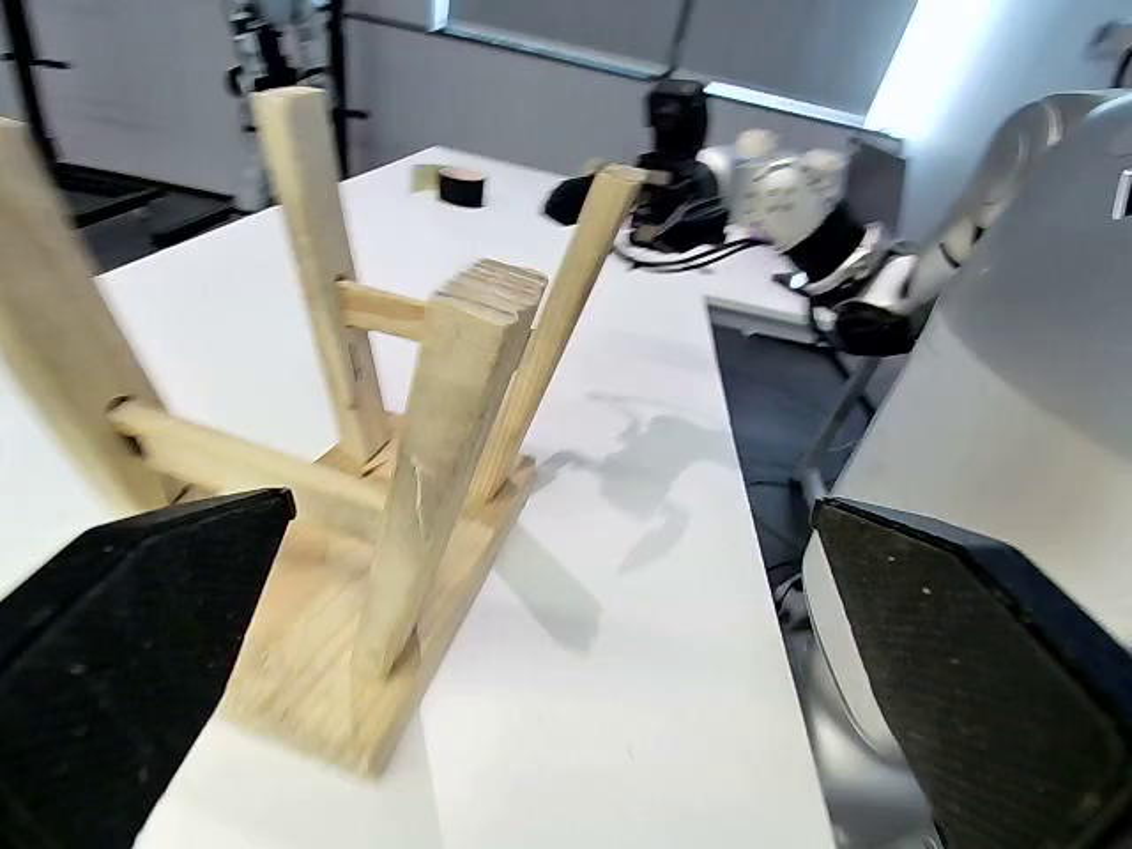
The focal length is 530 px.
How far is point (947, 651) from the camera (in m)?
0.065
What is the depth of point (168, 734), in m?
0.067
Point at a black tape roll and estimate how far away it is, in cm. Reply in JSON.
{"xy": [457, 184], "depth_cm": 97.6}
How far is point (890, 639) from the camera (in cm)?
7.6
